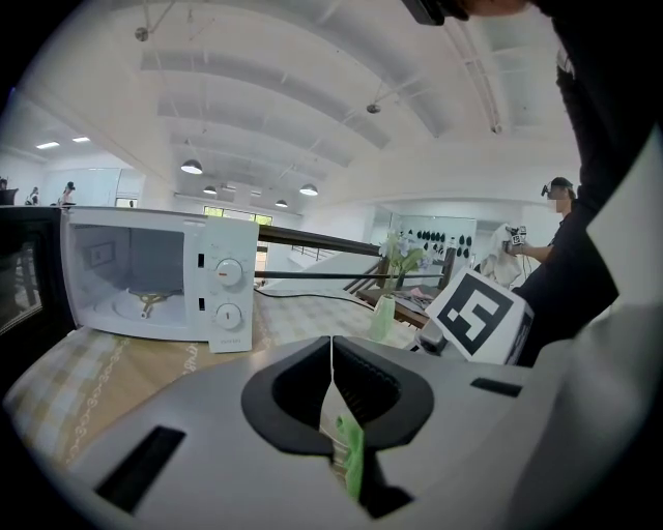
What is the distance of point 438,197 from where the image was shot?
7.922 feet

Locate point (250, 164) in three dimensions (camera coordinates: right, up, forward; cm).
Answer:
(-257.1, 312.7, 420.8)

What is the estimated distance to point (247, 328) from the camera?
248 mm

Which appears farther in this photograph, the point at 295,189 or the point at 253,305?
the point at 295,189

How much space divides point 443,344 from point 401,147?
4132 millimetres

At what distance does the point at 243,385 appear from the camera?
0.050 meters

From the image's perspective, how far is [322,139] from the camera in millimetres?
3275

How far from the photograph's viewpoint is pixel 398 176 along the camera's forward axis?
3035mm

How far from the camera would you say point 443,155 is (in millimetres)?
2232

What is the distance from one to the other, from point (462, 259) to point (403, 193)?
2342 millimetres

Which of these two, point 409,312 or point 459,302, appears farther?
point 409,312

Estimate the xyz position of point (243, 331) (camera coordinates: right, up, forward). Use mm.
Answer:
(-155, -125, 246)

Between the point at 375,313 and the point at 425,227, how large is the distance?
15.547ft

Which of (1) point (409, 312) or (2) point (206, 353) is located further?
(1) point (409, 312)

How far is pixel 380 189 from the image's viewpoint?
11.248ft

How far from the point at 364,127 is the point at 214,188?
16.809 ft

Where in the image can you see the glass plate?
[151,310]

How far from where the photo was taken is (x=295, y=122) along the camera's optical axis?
277.8cm
